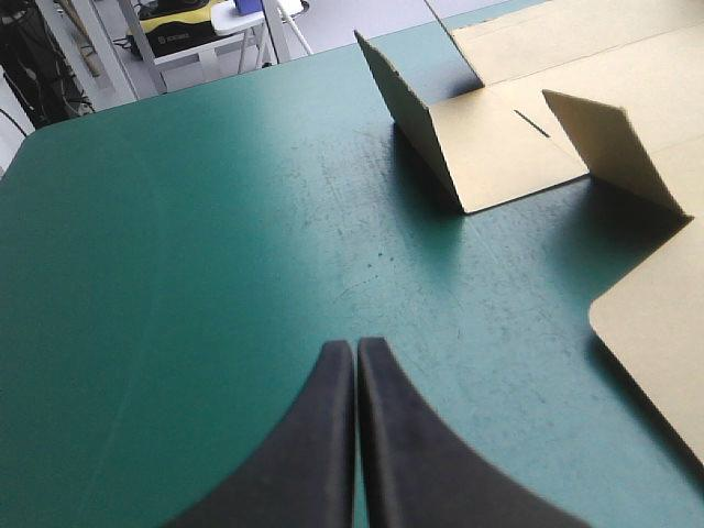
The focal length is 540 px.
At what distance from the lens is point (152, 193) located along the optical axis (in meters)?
0.54

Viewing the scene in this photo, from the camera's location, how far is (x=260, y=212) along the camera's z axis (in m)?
0.48

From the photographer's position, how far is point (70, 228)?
0.51 m

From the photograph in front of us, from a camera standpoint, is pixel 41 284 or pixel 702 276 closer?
pixel 702 276

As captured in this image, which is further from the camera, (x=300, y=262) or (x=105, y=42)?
(x=105, y=42)

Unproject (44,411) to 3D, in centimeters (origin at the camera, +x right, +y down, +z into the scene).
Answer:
(-19.3, 11.2, 35.0)

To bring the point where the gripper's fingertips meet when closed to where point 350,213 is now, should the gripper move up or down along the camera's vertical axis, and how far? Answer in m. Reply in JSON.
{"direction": "up", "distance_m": 0.051}

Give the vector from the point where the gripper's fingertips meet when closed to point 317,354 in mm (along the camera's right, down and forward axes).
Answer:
(-21, 43, 225)

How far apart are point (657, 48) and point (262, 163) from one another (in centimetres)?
42.4

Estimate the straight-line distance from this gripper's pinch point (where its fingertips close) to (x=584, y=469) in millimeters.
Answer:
198

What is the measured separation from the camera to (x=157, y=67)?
2578 mm

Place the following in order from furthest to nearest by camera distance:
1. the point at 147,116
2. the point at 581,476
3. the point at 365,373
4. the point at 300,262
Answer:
the point at 147,116
the point at 300,262
the point at 581,476
the point at 365,373

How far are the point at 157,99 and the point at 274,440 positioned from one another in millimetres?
711

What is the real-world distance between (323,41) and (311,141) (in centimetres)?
236.4

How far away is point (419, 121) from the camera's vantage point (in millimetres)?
426

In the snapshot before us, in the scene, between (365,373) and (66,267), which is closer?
(365,373)

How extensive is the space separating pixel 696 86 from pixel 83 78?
192.3cm

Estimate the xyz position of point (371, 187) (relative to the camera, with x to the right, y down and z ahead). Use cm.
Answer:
(2.1, -4.3, 47.5)

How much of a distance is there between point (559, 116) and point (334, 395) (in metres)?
0.39

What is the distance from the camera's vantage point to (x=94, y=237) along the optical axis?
0.49 metres

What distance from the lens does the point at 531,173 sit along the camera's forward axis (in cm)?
44.7

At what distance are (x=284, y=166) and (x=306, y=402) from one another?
1.490 ft

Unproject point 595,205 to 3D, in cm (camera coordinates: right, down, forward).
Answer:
(18.3, -2.3, 40.4)

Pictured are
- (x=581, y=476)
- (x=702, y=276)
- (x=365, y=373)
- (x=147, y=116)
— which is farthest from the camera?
(x=147, y=116)

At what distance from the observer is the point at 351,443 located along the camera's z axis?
0.10 meters

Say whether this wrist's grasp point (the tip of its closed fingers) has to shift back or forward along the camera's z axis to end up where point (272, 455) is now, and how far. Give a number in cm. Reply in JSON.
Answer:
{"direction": "back", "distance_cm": 4.5}

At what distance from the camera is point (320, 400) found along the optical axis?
8.9cm
